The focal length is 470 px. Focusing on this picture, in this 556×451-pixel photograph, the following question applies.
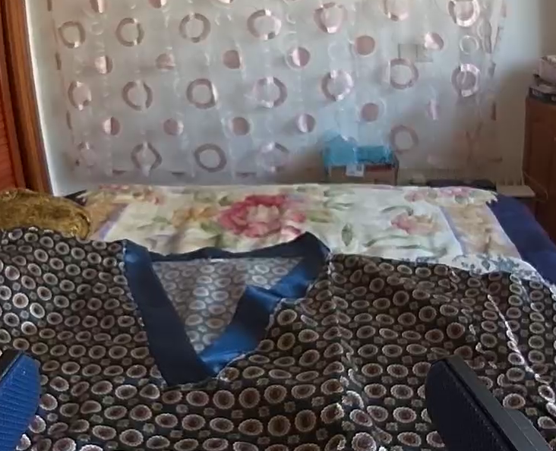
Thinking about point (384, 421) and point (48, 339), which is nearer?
point (384, 421)

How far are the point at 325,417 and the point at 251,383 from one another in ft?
0.213

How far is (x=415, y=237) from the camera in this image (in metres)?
1.171

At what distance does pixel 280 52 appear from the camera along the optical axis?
6.642 ft

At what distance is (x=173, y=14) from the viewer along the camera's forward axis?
1.971 meters

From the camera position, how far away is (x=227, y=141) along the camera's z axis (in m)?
2.190

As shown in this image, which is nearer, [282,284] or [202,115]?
[282,284]

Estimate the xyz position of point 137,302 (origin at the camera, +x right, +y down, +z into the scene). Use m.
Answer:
(-0.134, 0.074, 0.429)

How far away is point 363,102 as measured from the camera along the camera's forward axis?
209.2cm

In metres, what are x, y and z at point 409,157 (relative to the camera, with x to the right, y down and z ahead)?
(0.627, -0.318, 2.139)

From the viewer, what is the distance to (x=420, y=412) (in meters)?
0.286

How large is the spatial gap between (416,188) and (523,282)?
1.129 meters

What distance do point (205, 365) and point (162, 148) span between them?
200.9 centimetres

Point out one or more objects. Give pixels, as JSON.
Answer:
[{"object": "plain blue V-neck band", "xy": [200, 317]}]

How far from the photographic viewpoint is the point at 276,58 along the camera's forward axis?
203.5 centimetres

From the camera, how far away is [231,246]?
116.7 cm

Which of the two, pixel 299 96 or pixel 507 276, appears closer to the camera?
pixel 507 276

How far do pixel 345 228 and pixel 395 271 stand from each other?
31.06 inches
